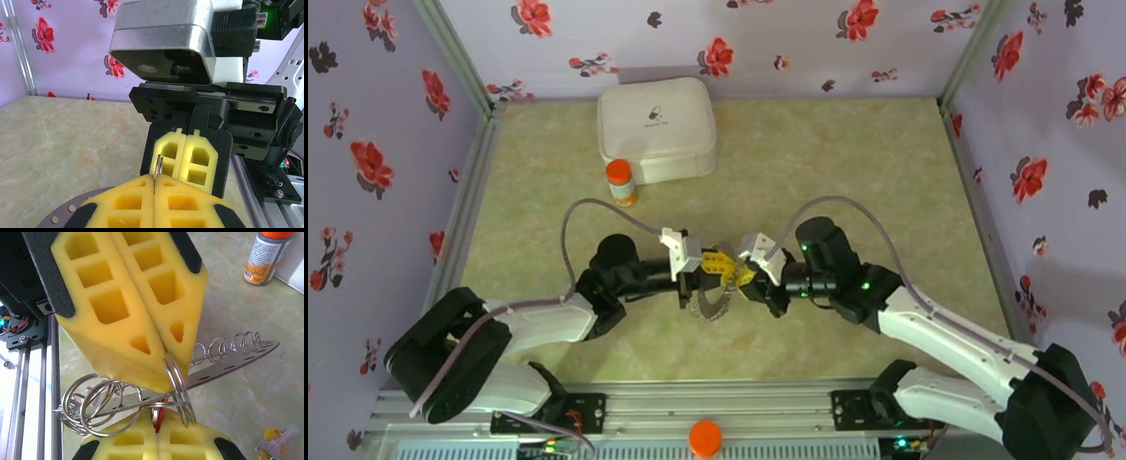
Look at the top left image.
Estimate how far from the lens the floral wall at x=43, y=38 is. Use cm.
67 cm

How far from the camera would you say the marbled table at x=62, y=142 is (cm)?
45 cm

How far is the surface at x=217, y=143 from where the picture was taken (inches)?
4 in

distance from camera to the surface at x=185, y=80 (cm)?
10 cm

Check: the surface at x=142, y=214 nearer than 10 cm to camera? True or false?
true

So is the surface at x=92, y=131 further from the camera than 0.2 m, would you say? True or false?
true

